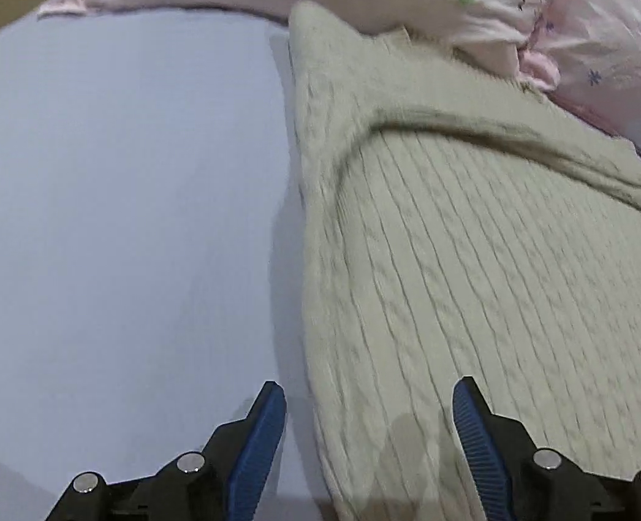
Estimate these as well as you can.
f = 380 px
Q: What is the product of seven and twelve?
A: Eighty-four.
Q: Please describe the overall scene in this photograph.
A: A pale, cable-knit textile lies over the right side of a smooth, light bluish-lavender surface that resembles a bed sheet. Pinkish-white fabric with small printed motifs, possibly pillows, is visible along the top. Two black gripper fingers with blue ridged pads extend into view from the bottom edge.
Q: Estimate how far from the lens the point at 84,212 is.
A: roughly 14.4 cm
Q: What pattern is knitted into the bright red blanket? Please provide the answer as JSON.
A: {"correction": "The blanket is not bright red; it is a pale cream or beige colour.", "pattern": "cable-knit"}
